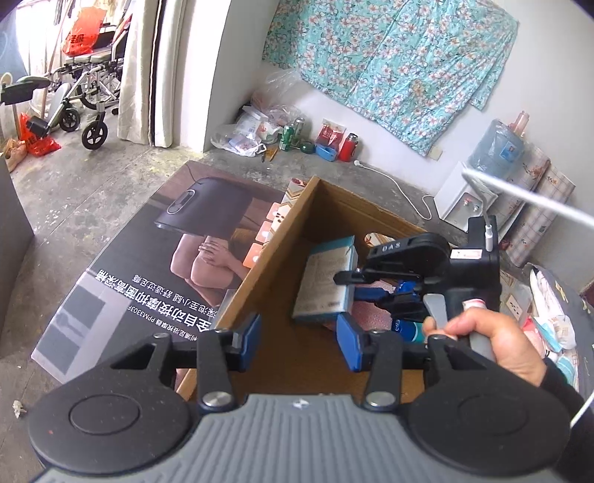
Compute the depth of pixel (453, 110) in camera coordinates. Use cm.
132.9
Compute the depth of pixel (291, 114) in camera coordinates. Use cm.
155.9
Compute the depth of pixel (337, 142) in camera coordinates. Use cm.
166.1
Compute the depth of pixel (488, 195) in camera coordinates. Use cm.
138.8
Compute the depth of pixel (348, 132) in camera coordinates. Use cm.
163.5
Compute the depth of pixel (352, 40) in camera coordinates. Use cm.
121.9
